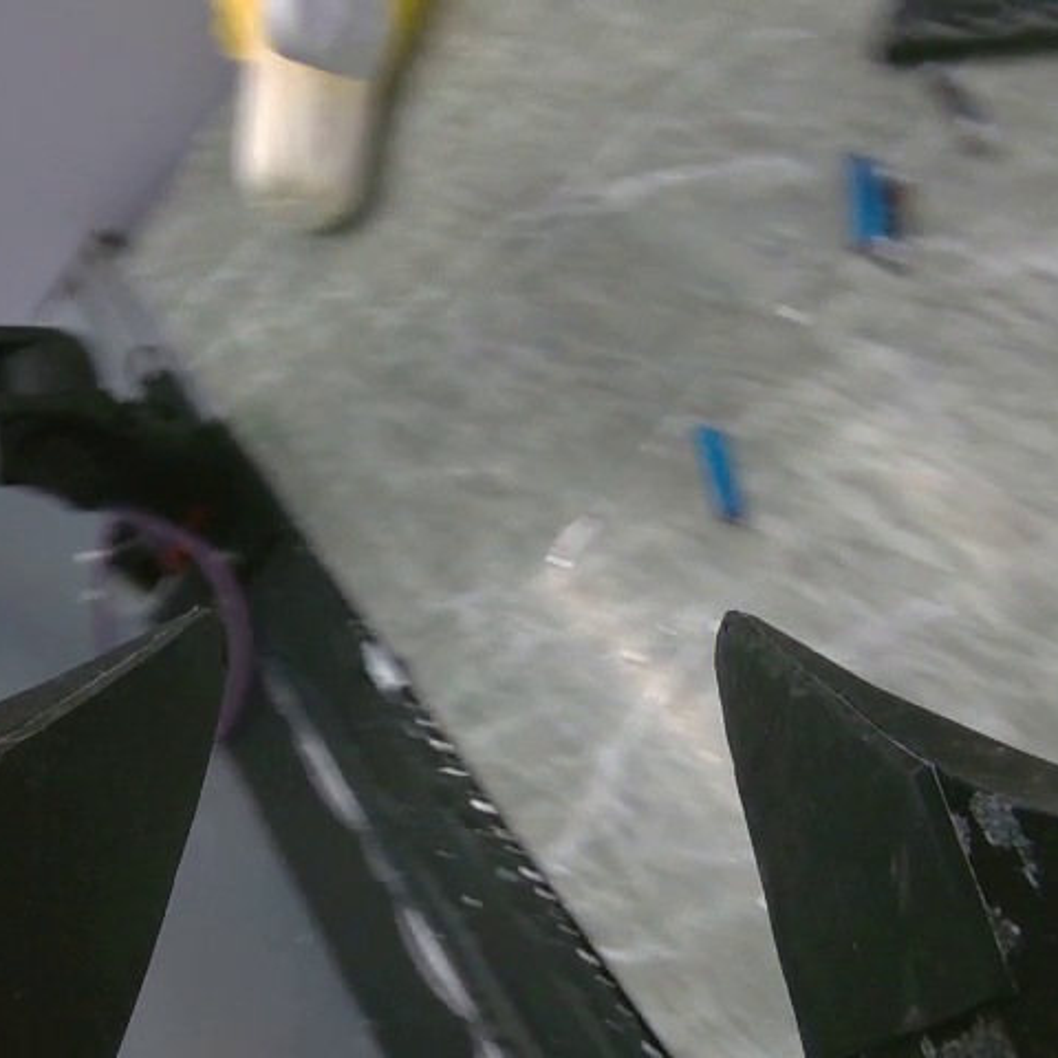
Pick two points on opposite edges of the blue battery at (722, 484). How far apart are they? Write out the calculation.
True span: about 4.6 cm
Edges: (707, 426), (732, 522)
Apparent span = sqrt((732 - 707)^2 + (522 - 426)^2) = 99 px
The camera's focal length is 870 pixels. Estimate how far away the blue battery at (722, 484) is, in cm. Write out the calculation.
Distance from the camera = focal length * true span / apparent span = 870 * 4.6 / 99 = 40.4 cm
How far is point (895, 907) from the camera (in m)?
0.082
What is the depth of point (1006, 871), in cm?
6.4
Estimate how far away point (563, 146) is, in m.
0.480
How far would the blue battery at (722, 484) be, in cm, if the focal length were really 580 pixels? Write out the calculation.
Distance from the camera = focal length * true span / apparent span = 580 * 4.6 / 99 = 26.9 cm
